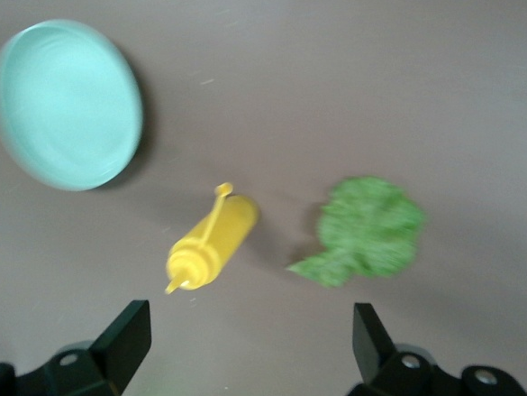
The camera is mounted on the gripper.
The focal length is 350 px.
(1) Fingertips: closer than 60 cm to the lettuce? Reply YES or NO.
Solution: YES
